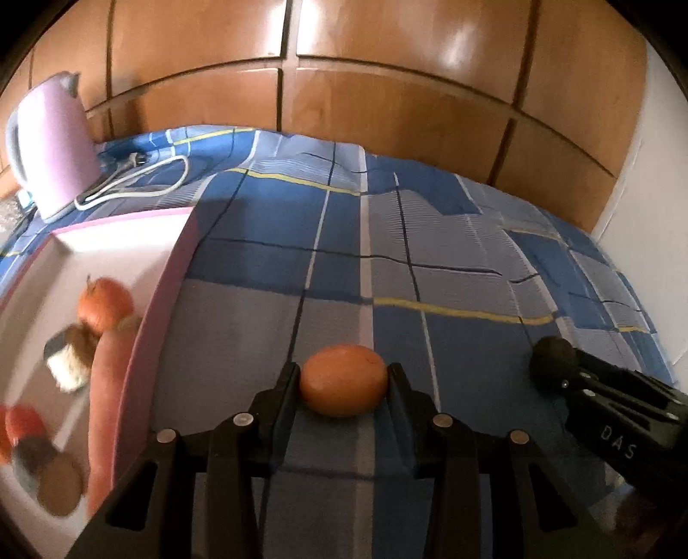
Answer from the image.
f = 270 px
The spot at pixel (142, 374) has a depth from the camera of 9 centimeters.
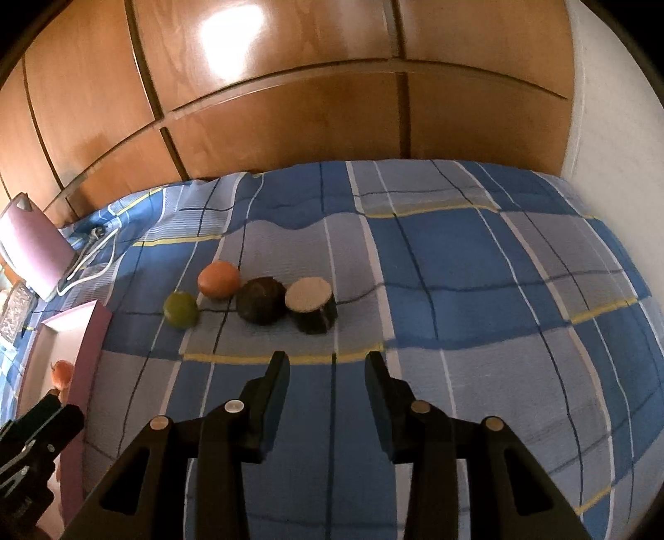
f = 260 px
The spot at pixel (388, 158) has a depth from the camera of 37 centimeters.
